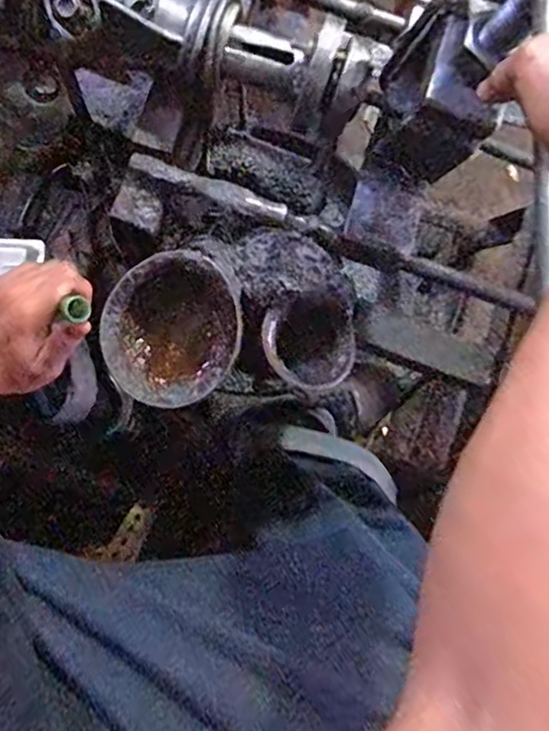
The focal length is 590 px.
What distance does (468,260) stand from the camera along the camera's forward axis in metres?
0.485

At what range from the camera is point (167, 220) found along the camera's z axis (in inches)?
18.51

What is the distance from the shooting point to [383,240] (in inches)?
18.49

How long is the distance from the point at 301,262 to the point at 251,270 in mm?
41

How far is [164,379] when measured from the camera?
515 mm

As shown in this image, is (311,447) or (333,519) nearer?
(333,519)

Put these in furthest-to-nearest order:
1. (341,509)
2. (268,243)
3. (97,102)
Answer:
(341,509) > (97,102) > (268,243)

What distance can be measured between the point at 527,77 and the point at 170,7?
277 mm

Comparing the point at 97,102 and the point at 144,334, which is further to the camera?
the point at 97,102

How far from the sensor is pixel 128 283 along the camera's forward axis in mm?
477

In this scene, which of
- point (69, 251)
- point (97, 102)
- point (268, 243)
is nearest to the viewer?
point (268, 243)

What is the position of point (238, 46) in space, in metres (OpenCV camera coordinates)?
(-0.028, -0.251, 0.433)

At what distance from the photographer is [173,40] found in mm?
418

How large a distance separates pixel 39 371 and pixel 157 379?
0.104 m

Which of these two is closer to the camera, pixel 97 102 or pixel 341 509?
pixel 97 102

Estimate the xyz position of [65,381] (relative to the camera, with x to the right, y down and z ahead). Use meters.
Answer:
(-0.271, 0.018, 0.739)

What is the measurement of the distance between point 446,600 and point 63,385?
0.587 meters

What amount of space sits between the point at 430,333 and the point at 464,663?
0.383 meters

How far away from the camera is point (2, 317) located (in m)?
0.438

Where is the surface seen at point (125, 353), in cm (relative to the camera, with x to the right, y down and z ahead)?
(-12.9, -1.3, 49.8)

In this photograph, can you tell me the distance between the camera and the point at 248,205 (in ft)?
1.534

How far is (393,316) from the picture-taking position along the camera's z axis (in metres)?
0.585

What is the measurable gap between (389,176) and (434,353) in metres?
0.192
